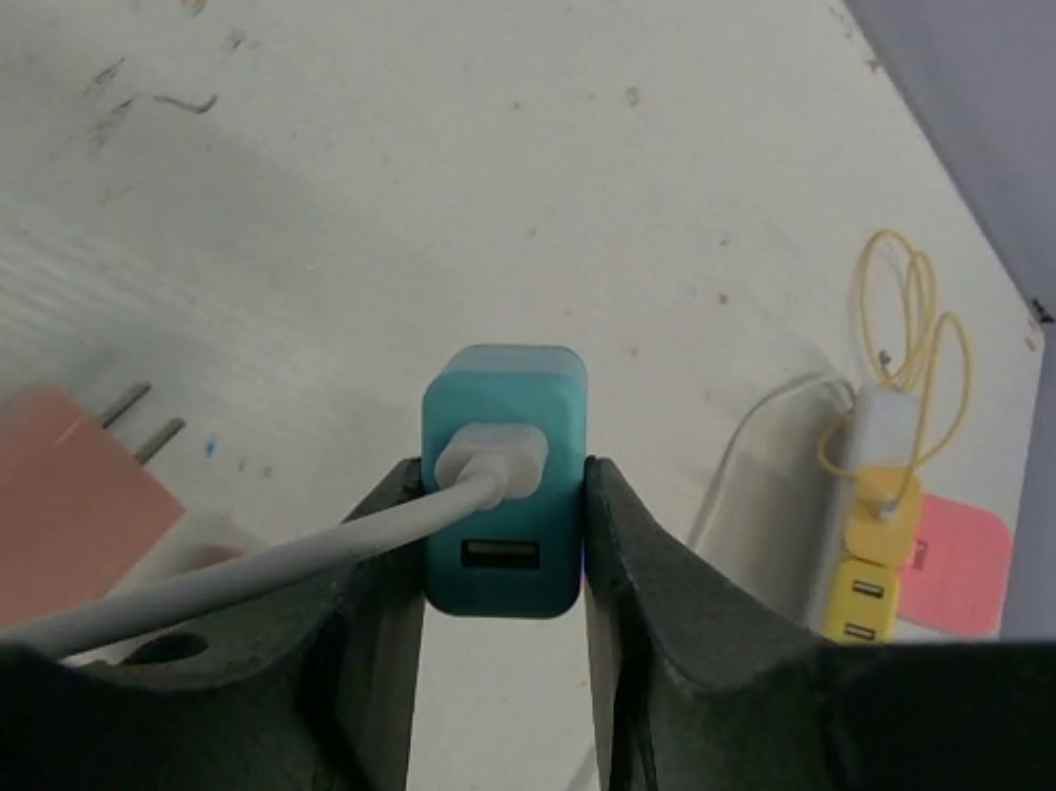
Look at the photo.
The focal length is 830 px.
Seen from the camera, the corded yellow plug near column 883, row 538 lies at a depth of 14.0 in.
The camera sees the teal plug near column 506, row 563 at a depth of 5.3 in.
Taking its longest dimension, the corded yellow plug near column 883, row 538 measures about 1.7 in.
